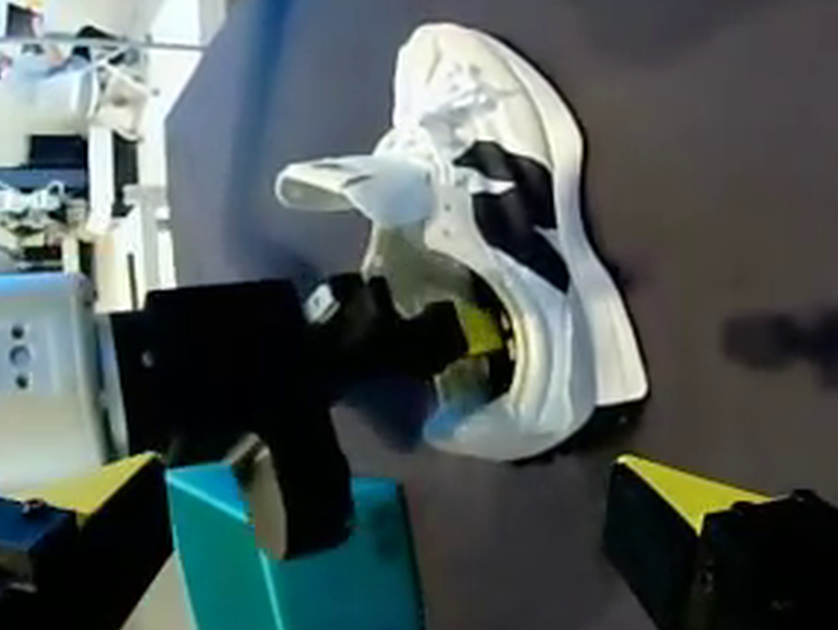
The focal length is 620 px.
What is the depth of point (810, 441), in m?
0.243
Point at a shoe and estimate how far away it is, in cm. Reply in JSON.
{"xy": [470, 191], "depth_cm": 32.7}
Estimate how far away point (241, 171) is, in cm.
82.4
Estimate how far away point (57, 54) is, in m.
3.467
